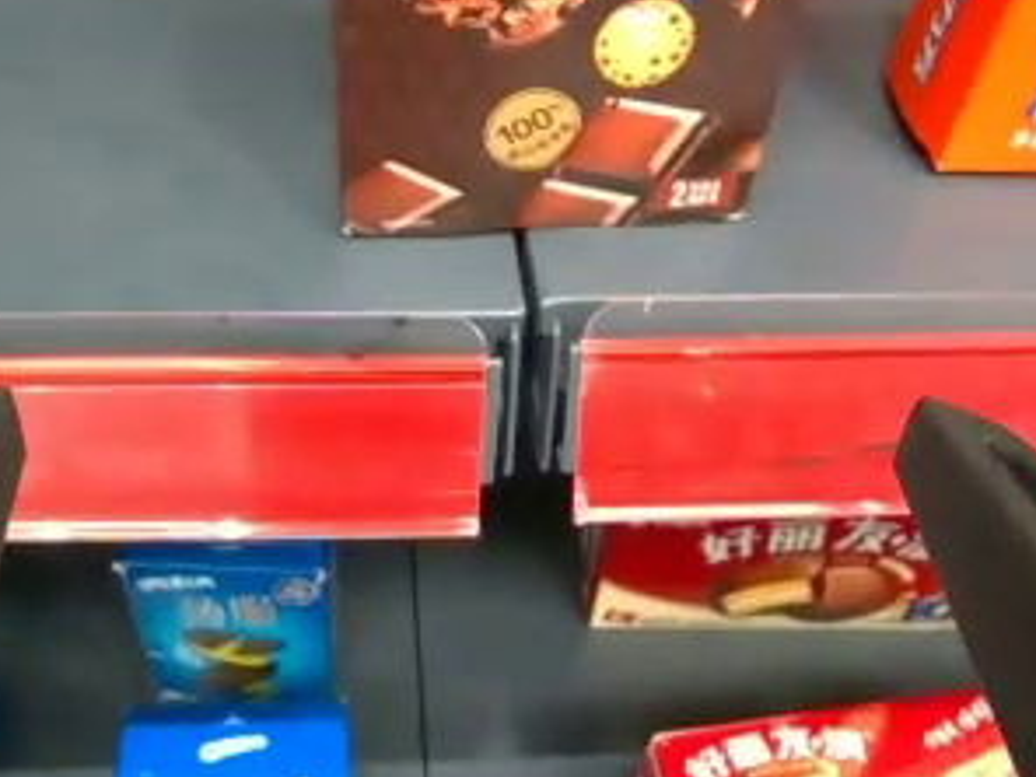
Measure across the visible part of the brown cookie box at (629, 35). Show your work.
Physical size ≈ 8.3 cm
Edges: (337, 35), (789, 35)
Size in pixels = 789 - 337 = 452 px
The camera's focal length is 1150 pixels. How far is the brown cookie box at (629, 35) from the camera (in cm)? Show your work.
Distance = focal length · physical size / size in pixels = 1150 · 8.3 / 452 = 21.1 cm
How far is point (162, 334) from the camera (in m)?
0.23
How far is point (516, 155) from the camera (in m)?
0.23
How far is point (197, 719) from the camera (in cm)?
46.0
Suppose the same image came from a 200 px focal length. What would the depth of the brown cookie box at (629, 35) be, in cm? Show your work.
Distance = focal length · physical size / size in pixels = 200 · 8.3 / 452 = 3.7 cm
